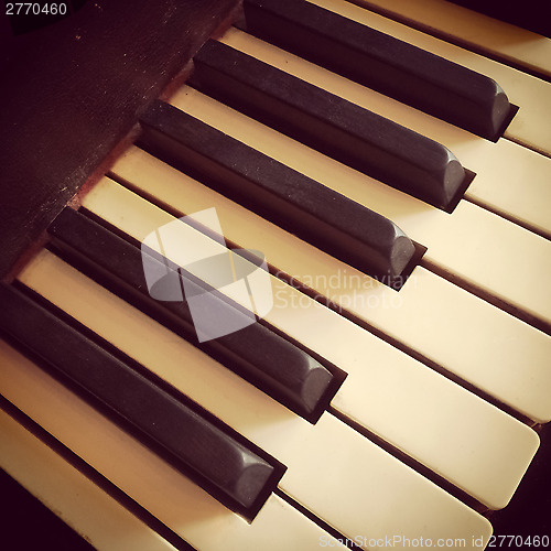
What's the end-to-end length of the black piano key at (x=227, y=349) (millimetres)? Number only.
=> 92
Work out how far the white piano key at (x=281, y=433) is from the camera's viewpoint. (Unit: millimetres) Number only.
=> 204
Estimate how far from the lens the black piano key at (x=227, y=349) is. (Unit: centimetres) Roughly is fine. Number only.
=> 21
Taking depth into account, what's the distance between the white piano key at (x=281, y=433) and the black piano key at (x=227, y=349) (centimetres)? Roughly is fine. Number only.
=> 3
